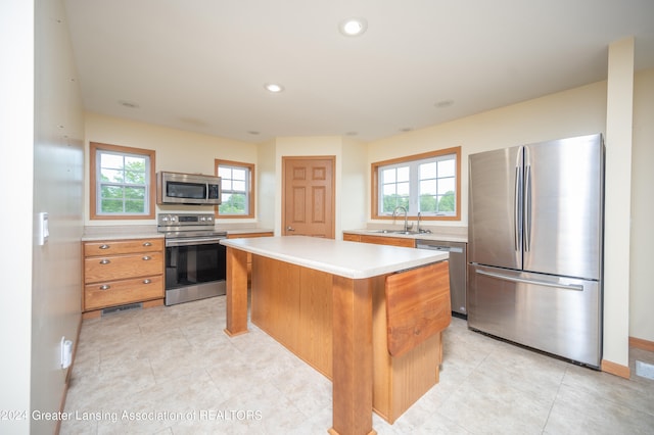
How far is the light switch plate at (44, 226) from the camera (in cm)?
107.4
